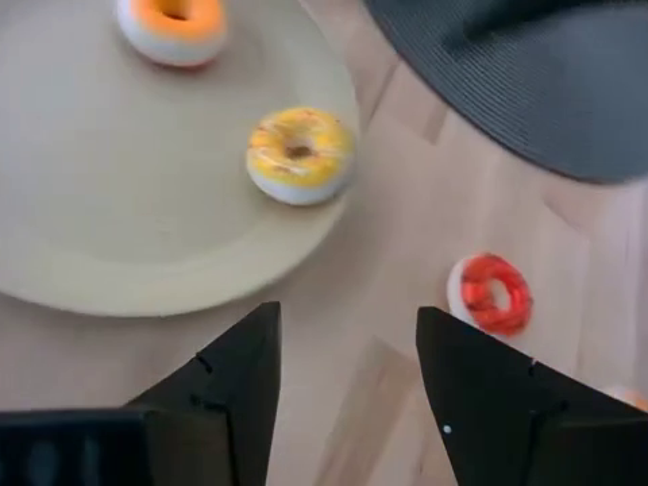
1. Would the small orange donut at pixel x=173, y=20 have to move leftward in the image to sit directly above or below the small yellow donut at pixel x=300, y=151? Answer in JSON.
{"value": "no"}
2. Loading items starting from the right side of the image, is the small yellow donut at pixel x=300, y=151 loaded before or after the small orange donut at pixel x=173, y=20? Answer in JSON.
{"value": "before"}
